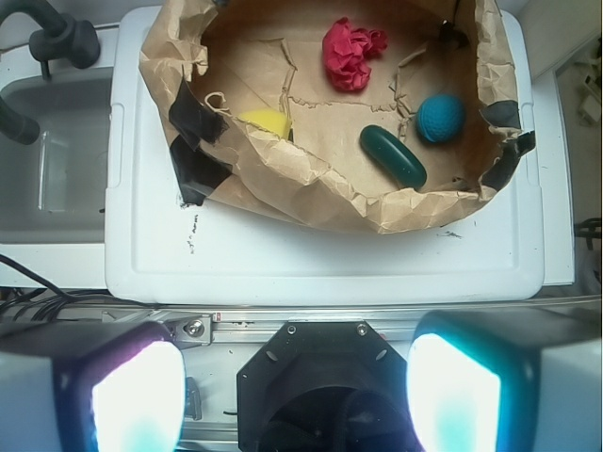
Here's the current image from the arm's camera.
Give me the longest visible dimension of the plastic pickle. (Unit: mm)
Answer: 72 millimeters
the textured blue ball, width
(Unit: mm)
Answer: 39 millimeters
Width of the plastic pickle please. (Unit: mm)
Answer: 26 millimeters
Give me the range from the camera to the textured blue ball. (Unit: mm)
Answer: 257 millimeters
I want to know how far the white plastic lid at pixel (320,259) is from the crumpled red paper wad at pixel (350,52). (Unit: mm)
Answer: 178 millimeters
